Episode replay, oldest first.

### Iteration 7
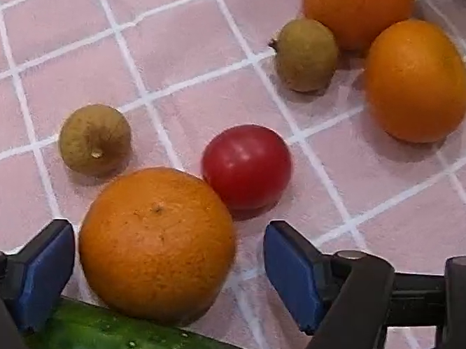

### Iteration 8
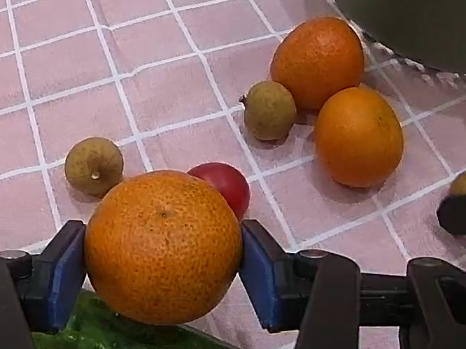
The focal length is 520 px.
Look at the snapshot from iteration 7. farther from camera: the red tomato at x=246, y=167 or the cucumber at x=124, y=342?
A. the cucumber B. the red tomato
B
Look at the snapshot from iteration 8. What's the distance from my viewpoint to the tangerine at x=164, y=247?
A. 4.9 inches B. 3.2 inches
A
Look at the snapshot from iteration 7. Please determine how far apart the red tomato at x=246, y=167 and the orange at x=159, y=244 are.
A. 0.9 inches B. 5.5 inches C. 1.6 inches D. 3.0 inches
C
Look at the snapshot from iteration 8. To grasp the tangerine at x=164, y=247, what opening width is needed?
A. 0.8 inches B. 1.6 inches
B
